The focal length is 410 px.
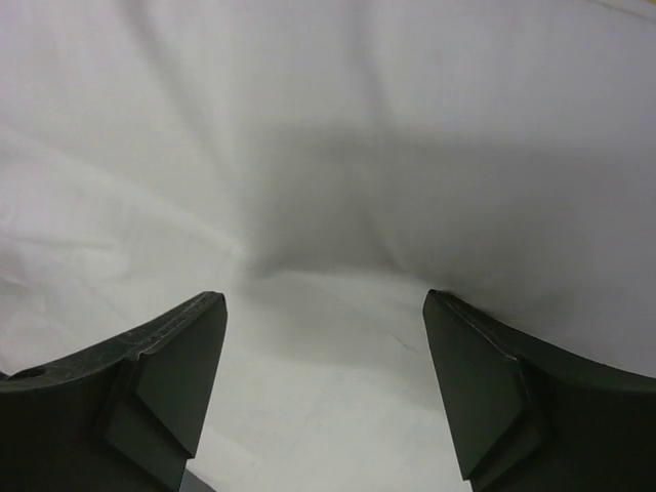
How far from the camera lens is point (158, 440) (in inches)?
3.67

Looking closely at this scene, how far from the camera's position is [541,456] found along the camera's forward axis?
0.07 m

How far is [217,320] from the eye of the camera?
14.2cm

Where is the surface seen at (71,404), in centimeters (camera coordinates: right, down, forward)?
(-4.0, 2.4, 6.2)

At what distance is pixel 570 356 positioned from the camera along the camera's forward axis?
8.7 centimetres

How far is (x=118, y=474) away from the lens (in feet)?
0.25

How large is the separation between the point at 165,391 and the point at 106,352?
0.68 inches

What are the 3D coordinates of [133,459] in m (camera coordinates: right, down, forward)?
(-0.039, 0.043, 0.081)

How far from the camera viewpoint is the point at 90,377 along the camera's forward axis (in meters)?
0.07

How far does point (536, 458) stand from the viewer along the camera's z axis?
7.4cm

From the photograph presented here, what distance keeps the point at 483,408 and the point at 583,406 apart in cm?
4.1

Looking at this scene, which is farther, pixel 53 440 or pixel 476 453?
pixel 476 453

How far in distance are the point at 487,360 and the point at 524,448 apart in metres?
0.02

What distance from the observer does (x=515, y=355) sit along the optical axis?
0.09m

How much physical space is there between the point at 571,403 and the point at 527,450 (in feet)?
0.07

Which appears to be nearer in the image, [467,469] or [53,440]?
[53,440]

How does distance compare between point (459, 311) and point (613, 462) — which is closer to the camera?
point (613, 462)

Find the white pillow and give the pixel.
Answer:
(328, 154)
